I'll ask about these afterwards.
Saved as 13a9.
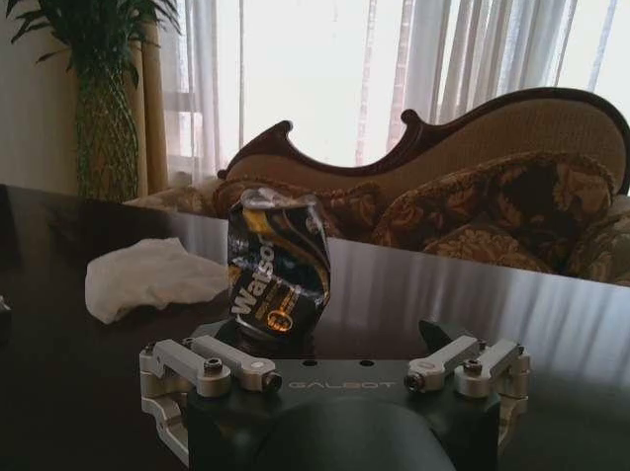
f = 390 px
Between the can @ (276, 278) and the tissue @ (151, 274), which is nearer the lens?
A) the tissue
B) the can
B
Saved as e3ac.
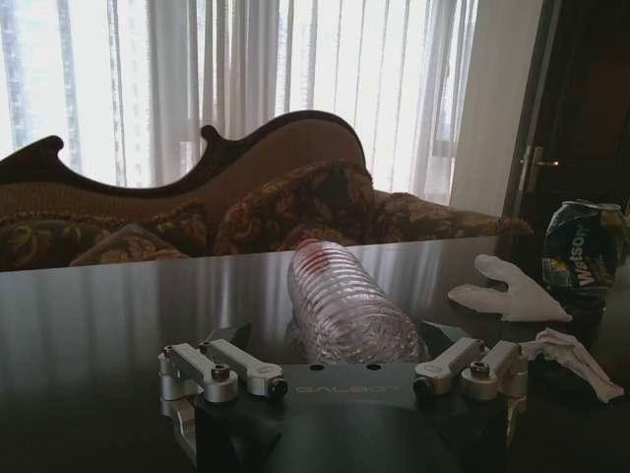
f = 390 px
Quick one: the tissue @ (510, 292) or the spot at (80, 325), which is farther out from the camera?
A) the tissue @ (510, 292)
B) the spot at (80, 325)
A
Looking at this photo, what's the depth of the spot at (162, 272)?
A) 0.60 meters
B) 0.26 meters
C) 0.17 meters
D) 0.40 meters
D
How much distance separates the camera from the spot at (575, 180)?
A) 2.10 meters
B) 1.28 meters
A
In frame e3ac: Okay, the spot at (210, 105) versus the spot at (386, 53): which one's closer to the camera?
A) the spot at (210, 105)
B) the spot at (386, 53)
A
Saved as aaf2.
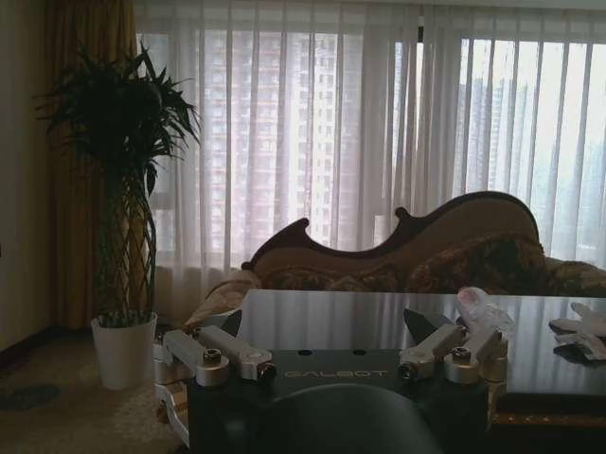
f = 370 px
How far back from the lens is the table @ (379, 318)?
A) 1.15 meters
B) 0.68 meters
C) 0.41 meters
B
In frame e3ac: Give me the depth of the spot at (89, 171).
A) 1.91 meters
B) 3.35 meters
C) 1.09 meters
A
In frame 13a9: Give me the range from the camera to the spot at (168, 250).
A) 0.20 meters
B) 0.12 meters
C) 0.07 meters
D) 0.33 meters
D
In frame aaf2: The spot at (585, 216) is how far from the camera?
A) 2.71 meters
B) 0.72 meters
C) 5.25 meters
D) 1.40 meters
A
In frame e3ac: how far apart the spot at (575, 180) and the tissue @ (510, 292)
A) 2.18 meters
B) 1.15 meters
A
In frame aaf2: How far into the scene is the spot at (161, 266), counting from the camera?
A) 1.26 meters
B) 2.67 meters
B
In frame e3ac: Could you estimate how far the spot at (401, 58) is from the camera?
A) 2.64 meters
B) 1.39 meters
A
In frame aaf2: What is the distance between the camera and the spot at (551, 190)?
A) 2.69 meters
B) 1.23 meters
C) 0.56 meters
A
